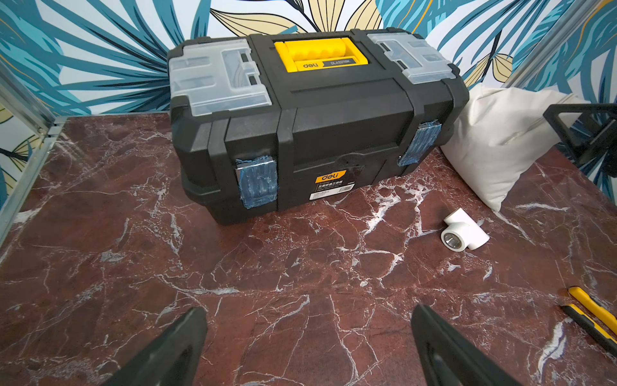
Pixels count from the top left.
Check whether the small white pipe fitting lies right of the TCP. (yes/no) -> Yes.
What lateral and vertical jog brings the TCP onto the line toward the toolbox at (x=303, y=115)? In mm, please. -> Left 6 mm / up 50 mm.
tcp to the toolbox along the approach axis, how far
In mm, please. -> 186 mm.
How far must the jaws travel forward to reach the level of the small white pipe fitting? In mm, please. -> 218 mm.
